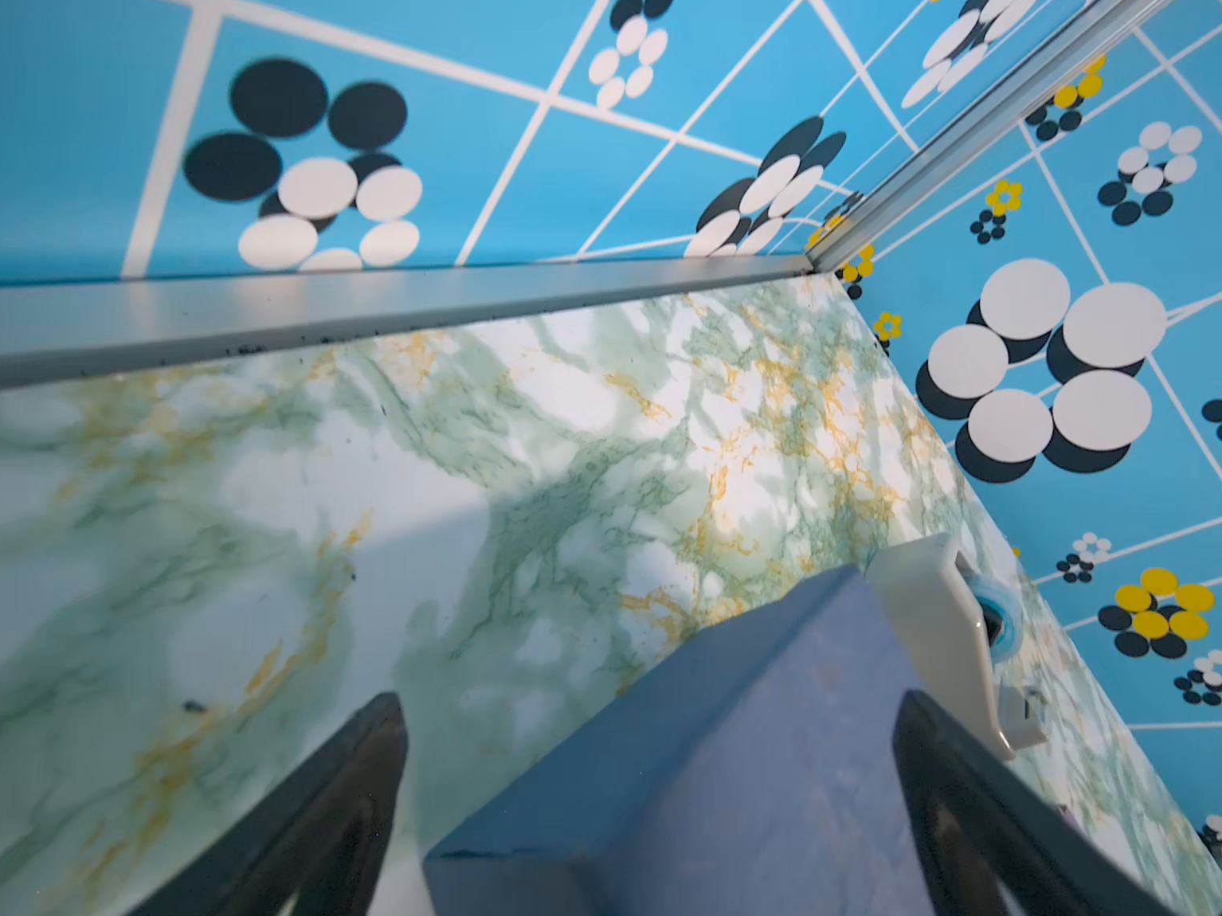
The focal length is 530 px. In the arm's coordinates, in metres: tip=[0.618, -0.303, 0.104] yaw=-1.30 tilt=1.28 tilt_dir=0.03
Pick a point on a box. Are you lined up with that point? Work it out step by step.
Box: pixel (760, 755)
Where the gripper would land, going straight down: (450, 791)
Offset right in the picture ~ 0.042 m
Offset up in the picture ~ 0.001 m
Picture right, in the arm's axes = (cos(yaw), sin(yaw)) = (cos(-1.30), sin(-1.30)) = (0.267, -0.964)
Picture up, in the arm's axes = (-sin(yaw), cos(yaw)) = (0.964, 0.267)
Move = offset right * picture right + offset up * picture up = 0.042 * (0.267, -0.964) + 0.001 * (0.964, 0.267) = (0.012, -0.040) m
Goal = tip + move = (0.618, -0.303) + (0.012, -0.040) = (0.630, -0.343) m
Length of the move = sqrt(0.012**2 + (-0.040)**2) = 0.042 m
Lined up (within 0.02 m)? 0.042 >= 0.02, so no
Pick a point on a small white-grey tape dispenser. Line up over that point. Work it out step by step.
Small white-grey tape dispenser: pixel (941, 630)
Where the gripper would land, going straight down: (450, 791)
Offset right in the picture ~ 0.257 m
Offset up in the picture ~ 0.089 m
Picture right, in the arm's axes = (cos(yaw), sin(yaw)) = (cos(-1.30), sin(-1.30)) = (0.267, -0.964)
Picture up, in the arm's axes = (-sin(yaw), cos(yaw)) = (0.964, 0.267)
Move = offset right * picture right + offset up * picture up = 0.257 * (0.267, -0.964) + 0.089 * (0.964, 0.267) = (0.154, -0.224) m
Goal = tip + move = (0.618, -0.303) + (0.154, -0.224) = (0.772, -0.527) m
Length of the move = sqrt(0.154**2 + (-0.224)**2) = 0.272 m
Lined up before the move (within 0.02 m)? 0.272 >= 0.02, so no
